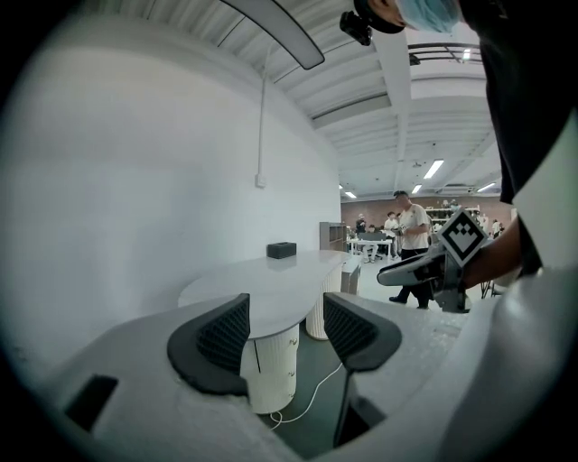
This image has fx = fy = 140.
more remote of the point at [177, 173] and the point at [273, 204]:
The point at [273, 204]
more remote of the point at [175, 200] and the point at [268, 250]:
The point at [268, 250]
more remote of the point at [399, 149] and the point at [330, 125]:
The point at [399, 149]
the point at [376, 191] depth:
202.5 inches
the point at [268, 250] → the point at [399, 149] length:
117.3 inches
